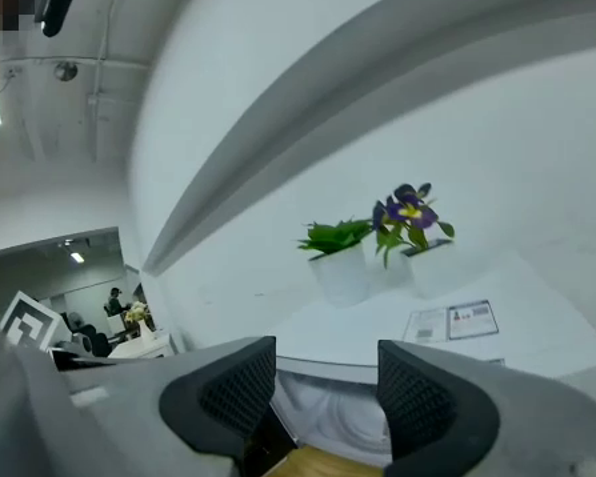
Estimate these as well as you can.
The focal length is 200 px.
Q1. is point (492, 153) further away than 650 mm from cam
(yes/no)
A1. no

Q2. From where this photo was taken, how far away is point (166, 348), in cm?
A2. roughly 136.2 cm

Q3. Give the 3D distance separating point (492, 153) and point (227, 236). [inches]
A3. roughly 37.6 in

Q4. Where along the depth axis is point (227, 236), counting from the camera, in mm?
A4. roughly 909 mm

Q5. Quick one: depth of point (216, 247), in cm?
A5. roughly 100.0 cm

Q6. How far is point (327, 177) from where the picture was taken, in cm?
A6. roughly 52.0 cm

